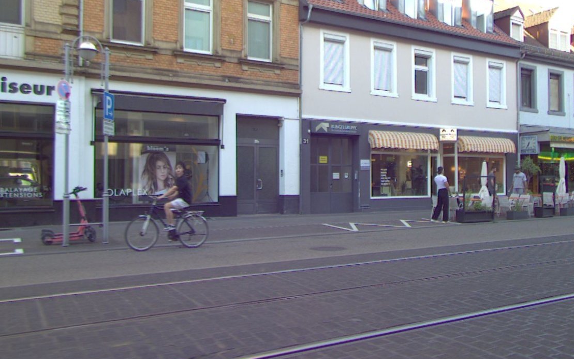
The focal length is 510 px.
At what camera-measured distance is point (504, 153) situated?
80.1ft

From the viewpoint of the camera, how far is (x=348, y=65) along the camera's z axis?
19.8 m

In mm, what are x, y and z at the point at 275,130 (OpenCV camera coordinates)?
(-426, -1724, 18780)

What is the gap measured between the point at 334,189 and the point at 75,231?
420 inches

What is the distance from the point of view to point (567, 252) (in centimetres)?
894

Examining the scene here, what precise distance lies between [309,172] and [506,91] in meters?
10.4

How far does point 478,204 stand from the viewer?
17.5 m

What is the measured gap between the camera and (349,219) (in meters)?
16.1

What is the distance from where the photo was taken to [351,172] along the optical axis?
795 inches

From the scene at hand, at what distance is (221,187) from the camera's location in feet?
56.4

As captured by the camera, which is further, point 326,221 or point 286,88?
point 286,88

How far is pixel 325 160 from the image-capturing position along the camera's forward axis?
872 inches

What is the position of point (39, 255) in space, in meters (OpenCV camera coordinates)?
(-4.70, 1.39, 9.77)

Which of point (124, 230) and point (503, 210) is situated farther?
point (503, 210)

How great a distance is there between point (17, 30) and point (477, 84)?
61.9 ft

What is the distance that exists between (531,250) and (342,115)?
1142 cm

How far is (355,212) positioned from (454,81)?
8.81m

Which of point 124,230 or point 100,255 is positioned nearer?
point 100,255

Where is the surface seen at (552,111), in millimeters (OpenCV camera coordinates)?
(13807, -3421, 26291)

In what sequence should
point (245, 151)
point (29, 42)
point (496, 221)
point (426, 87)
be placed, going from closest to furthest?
point (29, 42)
point (496, 221)
point (245, 151)
point (426, 87)

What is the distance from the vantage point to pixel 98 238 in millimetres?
11775

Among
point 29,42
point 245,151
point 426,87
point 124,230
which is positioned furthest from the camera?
point 426,87

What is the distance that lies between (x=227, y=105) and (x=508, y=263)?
1149 cm
